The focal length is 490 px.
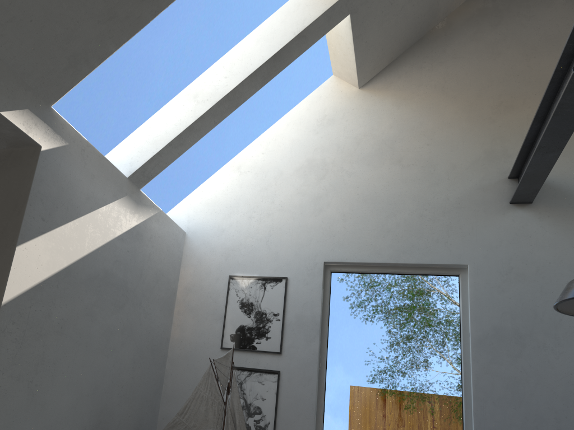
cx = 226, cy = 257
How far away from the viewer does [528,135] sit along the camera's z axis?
9.71ft

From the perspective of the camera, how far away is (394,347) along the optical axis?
343cm

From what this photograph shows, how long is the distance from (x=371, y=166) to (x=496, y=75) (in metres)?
1.16

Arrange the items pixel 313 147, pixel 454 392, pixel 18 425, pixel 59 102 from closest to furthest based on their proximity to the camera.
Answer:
pixel 18 425
pixel 454 392
pixel 313 147
pixel 59 102

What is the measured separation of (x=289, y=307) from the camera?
366 centimetres

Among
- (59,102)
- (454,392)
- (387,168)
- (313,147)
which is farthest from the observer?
(59,102)

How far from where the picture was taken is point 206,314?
12.7 feet

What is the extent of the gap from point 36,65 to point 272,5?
30.8 ft

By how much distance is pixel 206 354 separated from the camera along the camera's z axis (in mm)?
3750

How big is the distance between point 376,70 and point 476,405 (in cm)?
266

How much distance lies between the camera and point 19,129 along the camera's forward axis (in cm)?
234

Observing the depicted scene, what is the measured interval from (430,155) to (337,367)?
68.5 inches

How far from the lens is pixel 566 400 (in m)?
2.95

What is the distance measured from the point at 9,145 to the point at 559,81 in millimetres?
2828

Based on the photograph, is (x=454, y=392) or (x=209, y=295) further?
(x=209, y=295)

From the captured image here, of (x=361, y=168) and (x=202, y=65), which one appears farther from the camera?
(x=202, y=65)

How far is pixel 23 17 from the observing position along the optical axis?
7.04 ft

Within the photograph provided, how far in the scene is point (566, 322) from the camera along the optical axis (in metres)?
3.07

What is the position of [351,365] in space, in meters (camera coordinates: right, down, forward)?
(0.88, 0.77, 3.48)

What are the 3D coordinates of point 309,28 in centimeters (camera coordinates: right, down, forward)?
(56, -150, 322)

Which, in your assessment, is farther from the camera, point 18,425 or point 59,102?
point 59,102

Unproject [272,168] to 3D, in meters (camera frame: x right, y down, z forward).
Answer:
(0.39, -0.74, 4.09)

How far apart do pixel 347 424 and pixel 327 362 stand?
0.44 m
